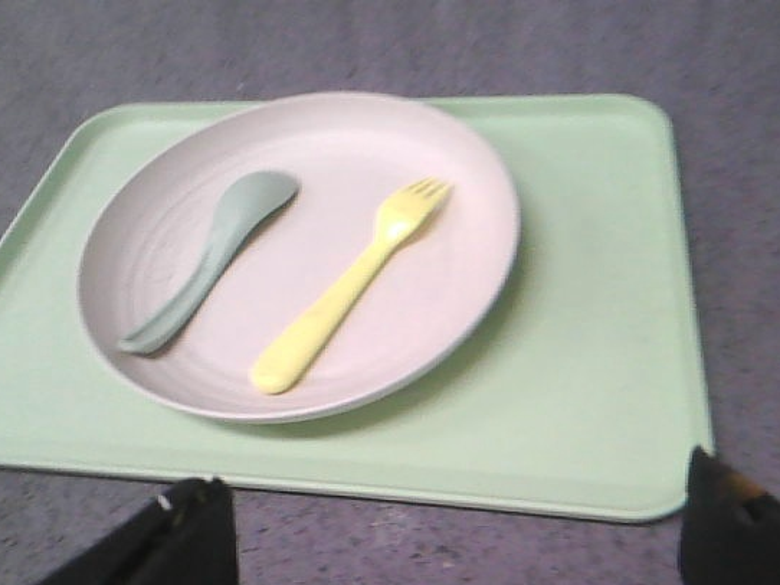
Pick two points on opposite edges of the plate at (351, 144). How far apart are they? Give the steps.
Physical size ≈ 21.6 cm
Edge pixels: (88, 335), (511, 183)
Size in the image = √((511 − 88)² + (335 − 183)²) = 449 px
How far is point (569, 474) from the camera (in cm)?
29.3
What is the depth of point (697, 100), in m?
0.43
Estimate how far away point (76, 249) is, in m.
0.41
